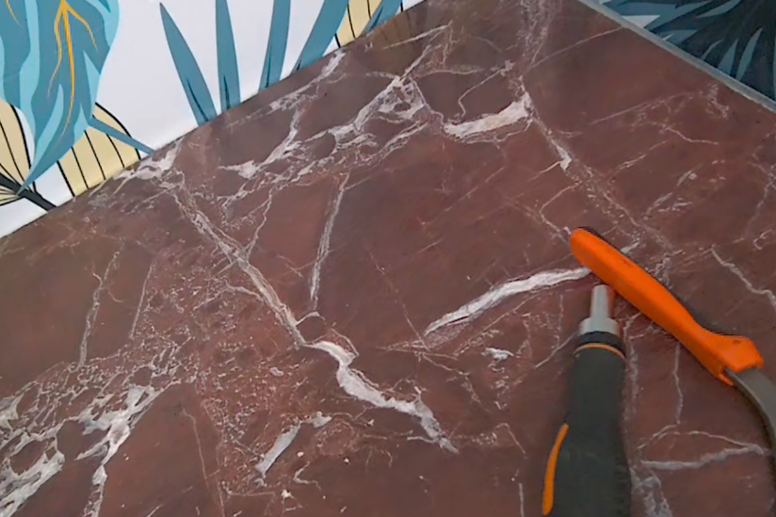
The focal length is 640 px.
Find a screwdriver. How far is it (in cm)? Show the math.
Location: (586, 480)
Endpoints: (553, 445), (624, 449)
Span in the image = sqrt((624 - 553)^2 + (449 - 445)^2) = 71 px
True span ≈ 3.0 cm
Distance from the camera = focal length * true span / span in the image = 640 * 3.0 / 71 = 27.0 cm
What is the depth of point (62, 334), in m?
0.48
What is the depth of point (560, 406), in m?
0.33
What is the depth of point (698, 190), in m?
0.38
